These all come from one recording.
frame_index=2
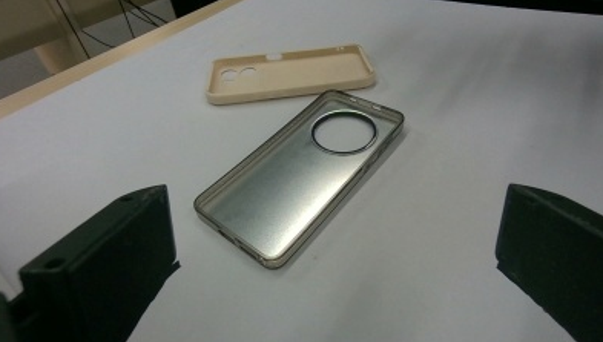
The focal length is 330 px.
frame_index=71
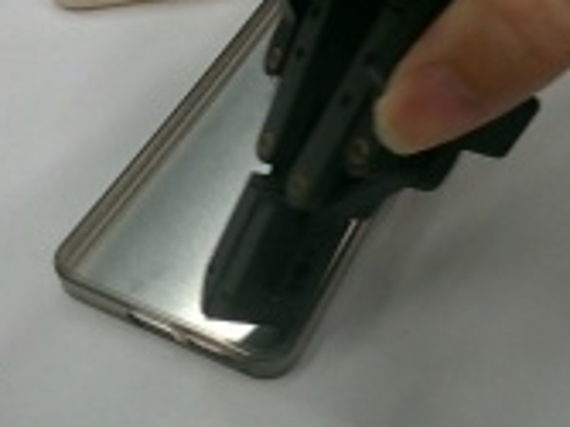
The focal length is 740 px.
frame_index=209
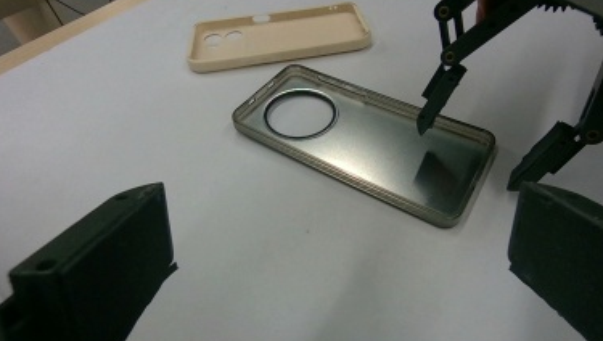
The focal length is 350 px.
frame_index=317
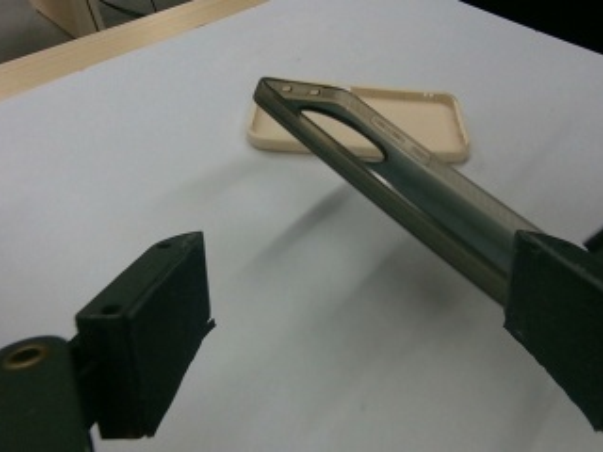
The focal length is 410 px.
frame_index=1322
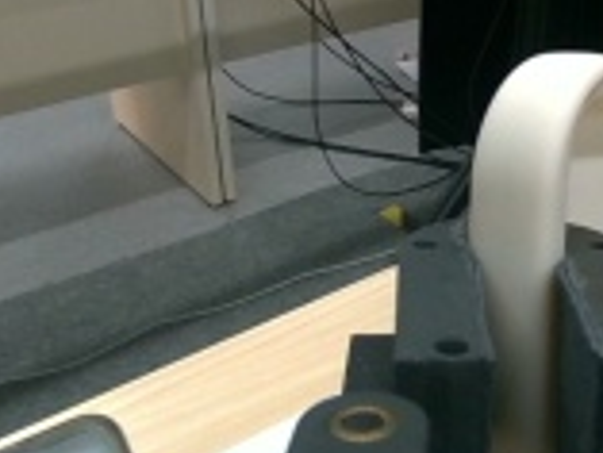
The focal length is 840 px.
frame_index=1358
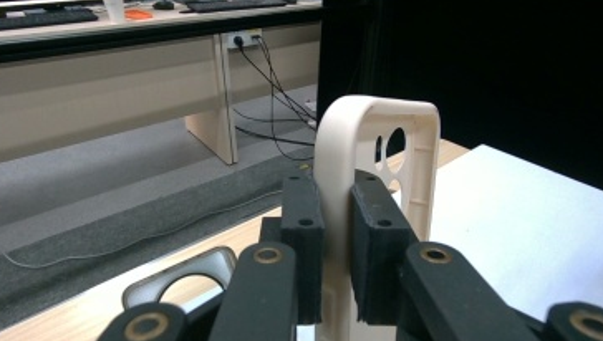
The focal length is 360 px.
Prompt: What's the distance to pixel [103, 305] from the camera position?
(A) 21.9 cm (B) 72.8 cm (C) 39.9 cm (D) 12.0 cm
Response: C

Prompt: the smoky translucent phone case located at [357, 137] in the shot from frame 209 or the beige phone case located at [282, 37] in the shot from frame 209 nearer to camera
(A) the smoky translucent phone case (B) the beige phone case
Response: A

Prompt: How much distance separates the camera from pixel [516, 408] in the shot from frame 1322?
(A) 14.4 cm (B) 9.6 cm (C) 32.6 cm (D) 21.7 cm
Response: B

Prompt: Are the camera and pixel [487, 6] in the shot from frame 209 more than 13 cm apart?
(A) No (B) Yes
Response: B

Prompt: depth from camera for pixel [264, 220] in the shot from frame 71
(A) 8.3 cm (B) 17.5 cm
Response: B

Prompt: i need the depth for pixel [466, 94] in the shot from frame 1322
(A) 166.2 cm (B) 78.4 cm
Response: A

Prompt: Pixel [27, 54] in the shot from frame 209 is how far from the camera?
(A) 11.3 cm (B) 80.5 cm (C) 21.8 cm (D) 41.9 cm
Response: D

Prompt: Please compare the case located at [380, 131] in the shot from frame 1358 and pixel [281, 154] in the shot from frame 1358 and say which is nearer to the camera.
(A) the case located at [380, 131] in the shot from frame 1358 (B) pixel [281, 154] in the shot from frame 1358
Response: A

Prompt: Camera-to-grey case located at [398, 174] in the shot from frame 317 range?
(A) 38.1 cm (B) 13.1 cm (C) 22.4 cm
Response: C

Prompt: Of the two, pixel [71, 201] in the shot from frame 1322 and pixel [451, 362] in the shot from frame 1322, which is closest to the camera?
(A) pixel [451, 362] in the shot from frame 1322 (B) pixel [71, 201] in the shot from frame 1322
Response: A

